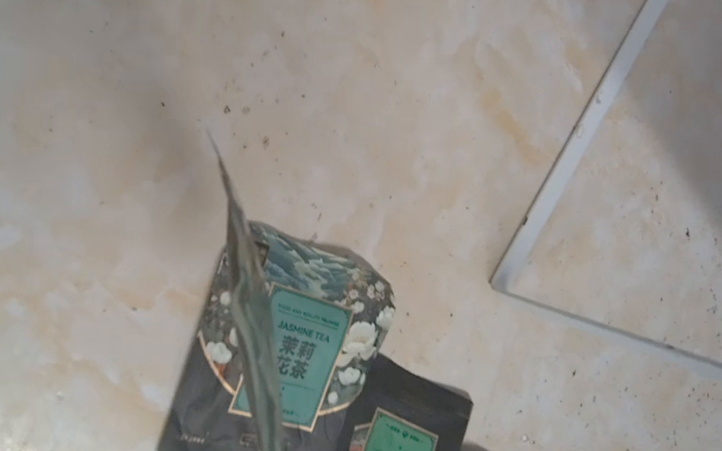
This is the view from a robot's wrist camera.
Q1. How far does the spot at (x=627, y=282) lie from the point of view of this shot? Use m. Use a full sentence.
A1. Along the camera's viewing axis, the spot at (x=627, y=282) is 0.320 metres out.

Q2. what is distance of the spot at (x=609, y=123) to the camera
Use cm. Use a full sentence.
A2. The distance from the camera to the spot at (x=609, y=123) is 29.5 centimetres.

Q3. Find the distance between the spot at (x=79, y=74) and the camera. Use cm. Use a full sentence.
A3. Along the camera's viewing axis, the spot at (x=79, y=74) is 15.7 centimetres out.

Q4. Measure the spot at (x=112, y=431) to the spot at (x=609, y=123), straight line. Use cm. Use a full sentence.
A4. distance from the spot at (x=112, y=431) to the spot at (x=609, y=123) is roughly 27.1 centimetres

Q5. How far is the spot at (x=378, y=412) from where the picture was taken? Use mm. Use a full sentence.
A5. The camera sees the spot at (x=378, y=412) at a depth of 240 millimetres.

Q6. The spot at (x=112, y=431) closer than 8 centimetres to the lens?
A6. No

